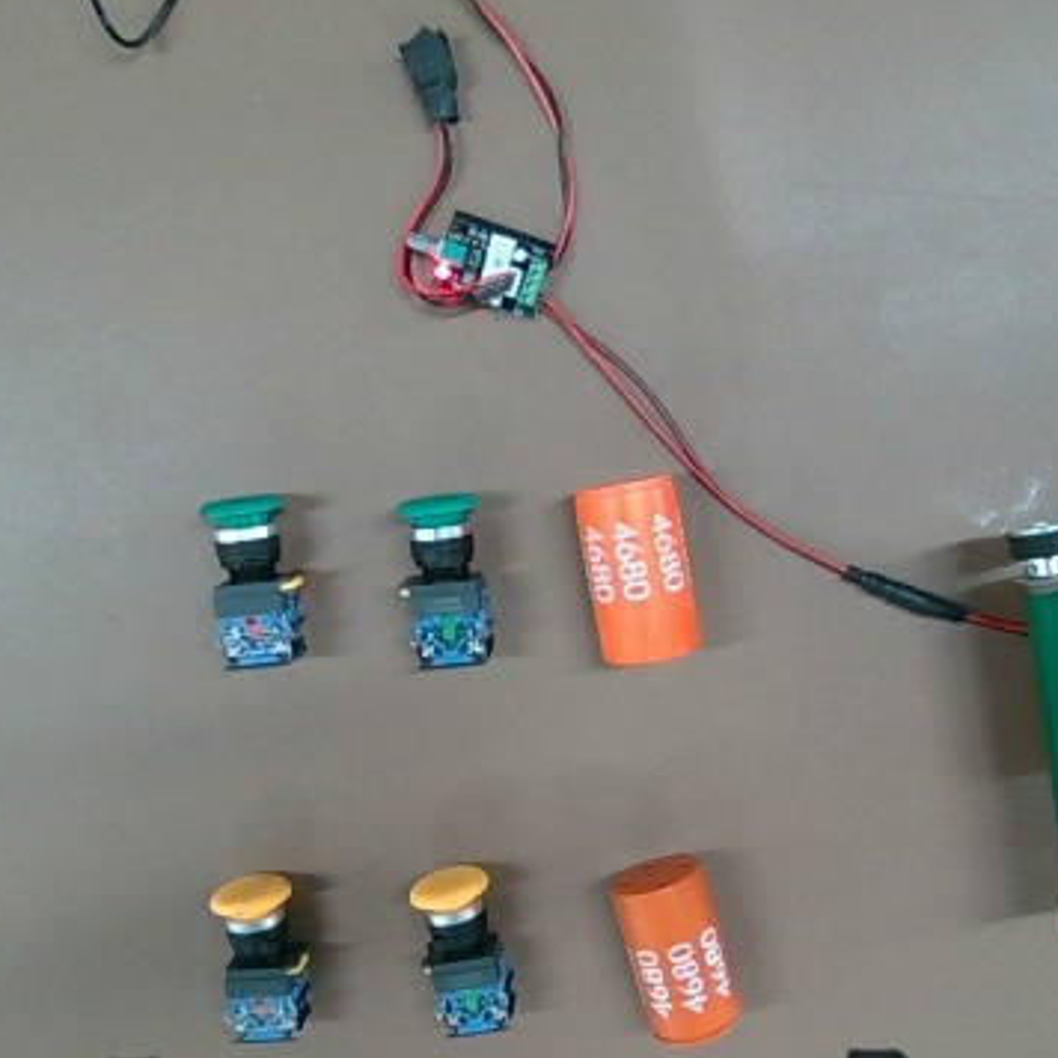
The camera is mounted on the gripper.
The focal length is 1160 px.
> Let me know the depth of the yellow-capped button at (x=447, y=893). No need to be exact.
55cm
> In this image, is the orange cylinder at (x=667, y=907) narrower than 2cm? Write 1 for yes and 0 for no.
0
> The green-capped button at (x=435, y=512) — depth? No need to be exact.
52cm
> How long is the orange cylinder at (x=667, y=907), measured along its longest visible side? No need to be exact.
9cm
> What's the depth to the orange cylinder at (x=667, y=907)? No need to be exact.
53cm
